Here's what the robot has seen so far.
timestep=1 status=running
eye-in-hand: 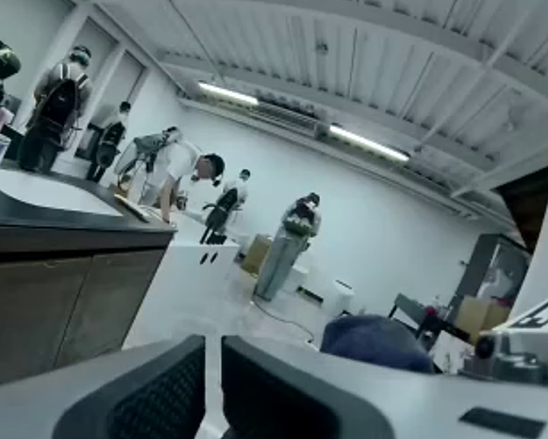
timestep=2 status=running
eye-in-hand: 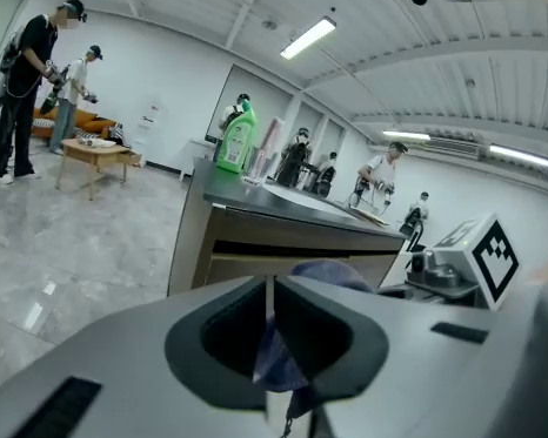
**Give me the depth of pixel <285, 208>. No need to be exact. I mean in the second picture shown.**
0.3 meters

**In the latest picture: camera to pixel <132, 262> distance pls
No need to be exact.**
0.9 meters

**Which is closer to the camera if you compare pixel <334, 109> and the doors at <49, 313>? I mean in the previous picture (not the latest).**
the doors at <49, 313>

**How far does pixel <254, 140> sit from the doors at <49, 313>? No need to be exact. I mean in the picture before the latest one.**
4.7 meters

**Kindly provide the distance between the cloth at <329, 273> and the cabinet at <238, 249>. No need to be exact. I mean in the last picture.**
0.2 meters

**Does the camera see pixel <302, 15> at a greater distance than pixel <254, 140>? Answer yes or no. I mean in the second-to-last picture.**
no

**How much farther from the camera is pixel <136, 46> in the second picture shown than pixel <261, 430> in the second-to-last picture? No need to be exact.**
1.6 meters

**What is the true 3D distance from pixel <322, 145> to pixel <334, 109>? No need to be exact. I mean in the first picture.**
1.0 meters

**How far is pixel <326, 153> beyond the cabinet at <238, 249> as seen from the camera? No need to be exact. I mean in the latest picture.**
4.1 meters

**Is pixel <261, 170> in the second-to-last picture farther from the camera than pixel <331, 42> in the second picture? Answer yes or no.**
yes

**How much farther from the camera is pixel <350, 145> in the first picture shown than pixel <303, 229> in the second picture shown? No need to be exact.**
4.4 meters

